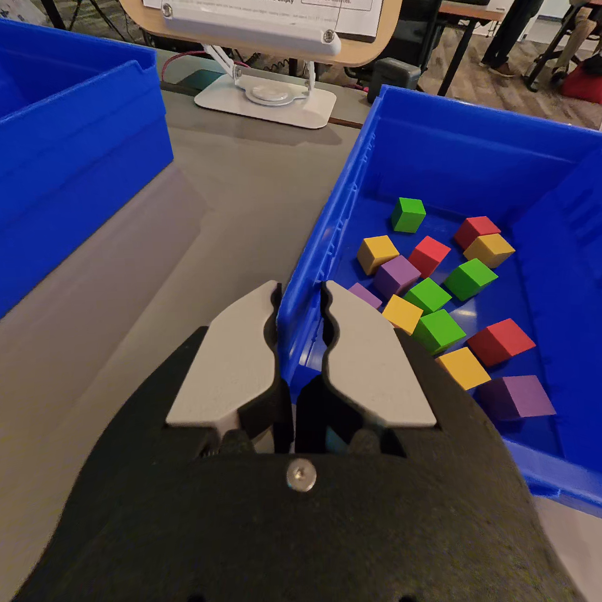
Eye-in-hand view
Depth to the spot at pixel column 418, row 391, please. A rough figure will do.
7 cm.
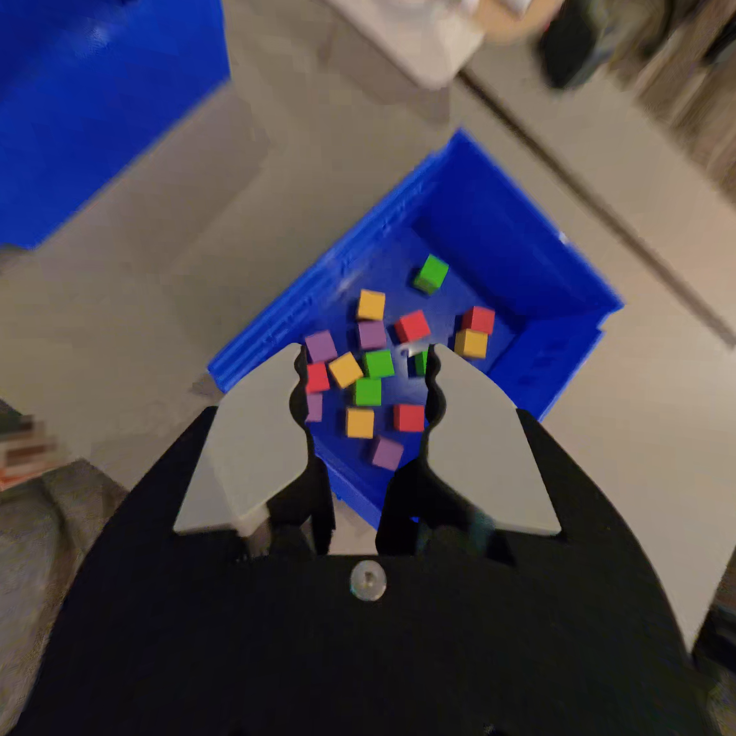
Depth to the spot at pixel column 437, row 88, please. A rough figure will do.
37 cm.
